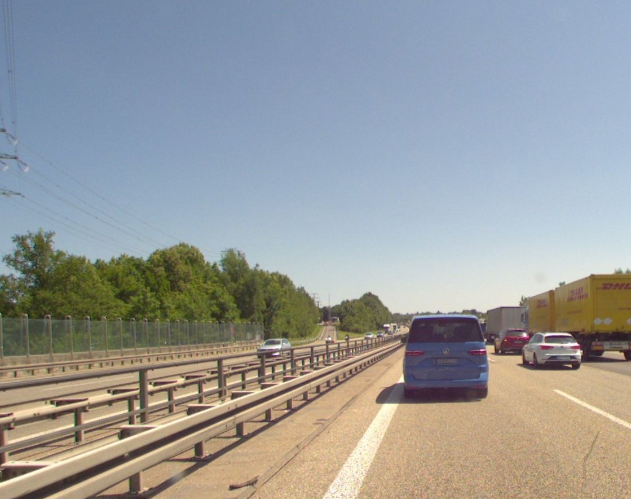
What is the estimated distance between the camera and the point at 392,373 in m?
18.9

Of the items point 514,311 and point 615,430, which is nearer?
point 615,430

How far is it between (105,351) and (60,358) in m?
5.24

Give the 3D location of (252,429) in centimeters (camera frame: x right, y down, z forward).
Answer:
(-88, 258, 801)

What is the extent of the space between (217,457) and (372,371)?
42.9 feet

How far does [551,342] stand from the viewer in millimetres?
18857

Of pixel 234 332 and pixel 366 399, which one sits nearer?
pixel 366 399

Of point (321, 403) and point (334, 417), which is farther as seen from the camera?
point (321, 403)

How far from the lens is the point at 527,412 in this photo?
29.5ft

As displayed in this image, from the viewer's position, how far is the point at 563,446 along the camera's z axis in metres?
6.16

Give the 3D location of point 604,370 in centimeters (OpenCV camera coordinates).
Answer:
(1044, 420, 1784)

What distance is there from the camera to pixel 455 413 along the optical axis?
9.21m

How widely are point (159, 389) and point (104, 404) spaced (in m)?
1.30

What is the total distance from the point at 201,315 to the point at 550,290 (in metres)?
46.4

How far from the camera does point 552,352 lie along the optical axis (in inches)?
738

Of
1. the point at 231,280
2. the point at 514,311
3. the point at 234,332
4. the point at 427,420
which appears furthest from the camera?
the point at 231,280

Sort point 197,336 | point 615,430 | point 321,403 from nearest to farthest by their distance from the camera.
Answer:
point 615,430 → point 321,403 → point 197,336

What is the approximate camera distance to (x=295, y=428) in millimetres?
7981

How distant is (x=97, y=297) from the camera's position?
78698 millimetres

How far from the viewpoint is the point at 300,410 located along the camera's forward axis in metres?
9.93

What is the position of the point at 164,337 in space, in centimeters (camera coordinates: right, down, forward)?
(-1327, 814, 5313)

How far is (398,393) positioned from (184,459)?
7435 millimetres

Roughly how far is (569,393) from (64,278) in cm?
7304
